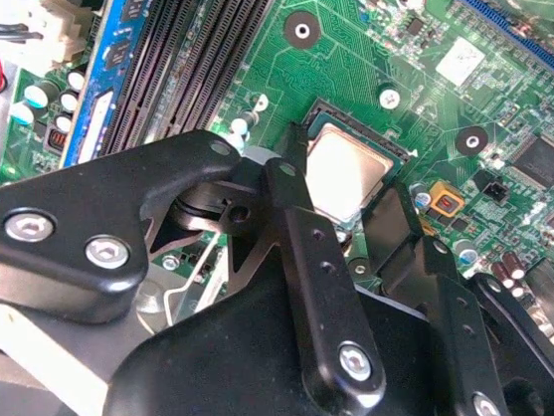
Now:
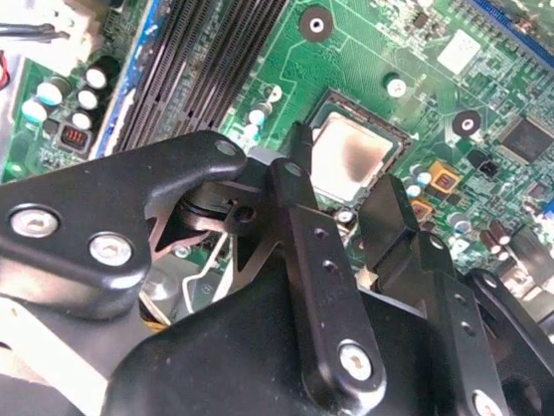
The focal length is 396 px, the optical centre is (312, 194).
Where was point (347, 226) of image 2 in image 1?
[342, 246]
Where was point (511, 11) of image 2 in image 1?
[509, 12]
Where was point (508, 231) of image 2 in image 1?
[524, 264]
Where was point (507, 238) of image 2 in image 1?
[522, 272]
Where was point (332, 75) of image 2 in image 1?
[321, 84]
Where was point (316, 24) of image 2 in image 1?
[302, 30]
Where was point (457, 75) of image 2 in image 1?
[458, 86]
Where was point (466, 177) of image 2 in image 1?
[474, 201]
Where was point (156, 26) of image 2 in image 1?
[129, 28]
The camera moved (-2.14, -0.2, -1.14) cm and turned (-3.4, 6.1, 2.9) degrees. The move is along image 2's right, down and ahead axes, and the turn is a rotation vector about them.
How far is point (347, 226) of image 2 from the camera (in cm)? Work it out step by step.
In image 1: (342, 246)
Lens distortion: small
With the camera's turn undone = (342, 246) rotated by (3.4, -6.1, -2.9) degrees = (302, 222)
Parallax in x = 302 - 347 = -45 px
Pixels from centre = 302 - 312 = -10 px
Depth = (focal length * move right - pixels from centre * move ahead) / parallax = (396 * (-2.14) - (-10) * (-1.14)) / (-45) = (-847.44 - 11.4) / (-45) = -858.84 / (-45) = 19.1 cm
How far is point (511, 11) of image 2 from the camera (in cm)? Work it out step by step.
In image 1: (509, 12)
Lens distortion: small
With the camera's turn undone = (509, 12) rotated by (3.4, -6.1, -2.9) degrees = (454, -17)
Parallax in x = 454 - 511 = -57 px
Pixels from centre = 454 - 312 = 142 px
Depth = (focal length * move right - pixels from centre * move ahead) / parallax = (396 * (-2.14) - 142 * (-1.14)) / (-57) = (-847.44 - (-161.88)) / (-57) = -685.56 / (-57) = 12.0 cm
